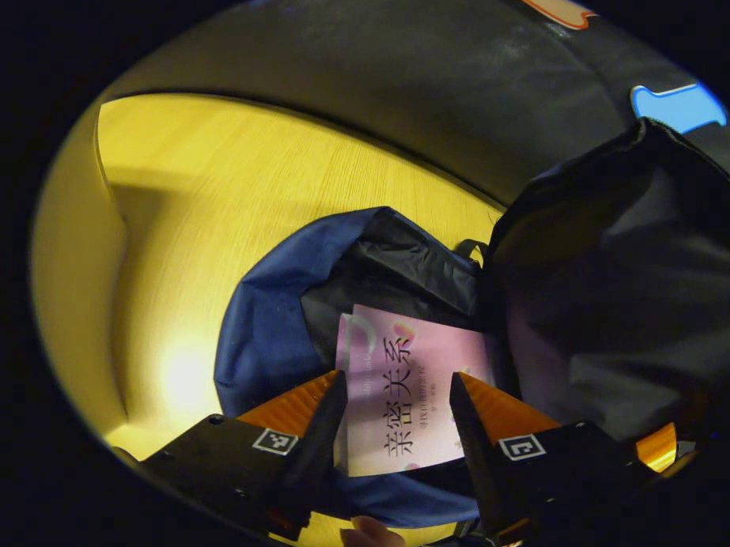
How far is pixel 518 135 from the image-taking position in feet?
0.70

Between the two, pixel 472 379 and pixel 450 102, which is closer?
pixel 472 379

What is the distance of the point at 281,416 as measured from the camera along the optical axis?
0.09 m

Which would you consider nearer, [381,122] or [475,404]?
[475,404]

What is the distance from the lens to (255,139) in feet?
0.72

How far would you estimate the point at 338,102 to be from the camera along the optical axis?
0.713 ft

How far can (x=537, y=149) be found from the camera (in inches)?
8.96

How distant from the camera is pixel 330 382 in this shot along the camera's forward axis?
0.13 metres

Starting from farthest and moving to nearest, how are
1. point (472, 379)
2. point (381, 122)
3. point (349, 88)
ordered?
point (381, 122)
point (349, 88)
point (472, 379)

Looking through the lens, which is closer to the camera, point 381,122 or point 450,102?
point 450,102

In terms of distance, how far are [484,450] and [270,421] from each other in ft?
0.28

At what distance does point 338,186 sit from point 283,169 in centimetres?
6.2

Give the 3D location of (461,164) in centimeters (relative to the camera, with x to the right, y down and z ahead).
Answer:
(12.7, -17.3, 29.9)

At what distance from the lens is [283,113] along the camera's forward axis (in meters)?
0.24

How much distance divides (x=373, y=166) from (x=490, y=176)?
0.18 metres

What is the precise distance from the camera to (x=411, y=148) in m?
0.29

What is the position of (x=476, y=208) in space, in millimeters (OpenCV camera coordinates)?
(169, -116, 351)

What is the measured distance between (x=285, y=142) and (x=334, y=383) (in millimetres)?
263

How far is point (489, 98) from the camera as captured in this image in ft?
0.57

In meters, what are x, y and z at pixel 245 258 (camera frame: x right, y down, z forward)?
(-0.104, -0.015, 0.202)

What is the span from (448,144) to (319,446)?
343 millimetres

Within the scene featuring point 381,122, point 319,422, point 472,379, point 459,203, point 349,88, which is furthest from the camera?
point 459,203
